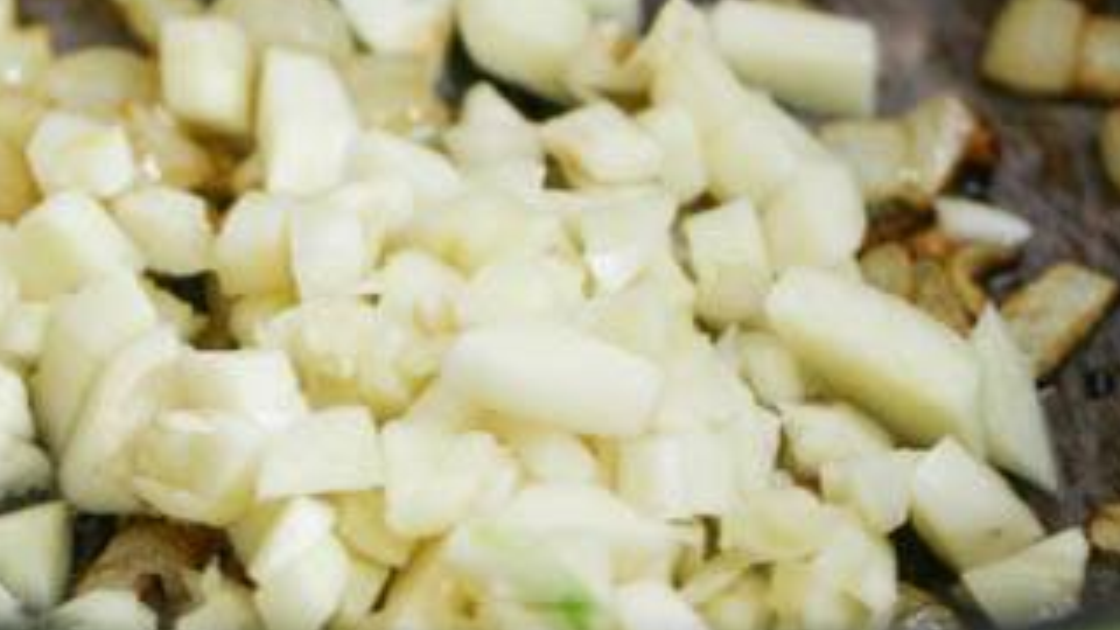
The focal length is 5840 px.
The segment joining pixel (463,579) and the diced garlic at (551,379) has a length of 0.5 in.
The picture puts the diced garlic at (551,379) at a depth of 12.9 in.
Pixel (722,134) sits 14.0 in from the camera.
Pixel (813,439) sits 13.4 in from the camera.
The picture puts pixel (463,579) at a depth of 12.6 in.
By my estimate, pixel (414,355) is 13.2 in from the camera.
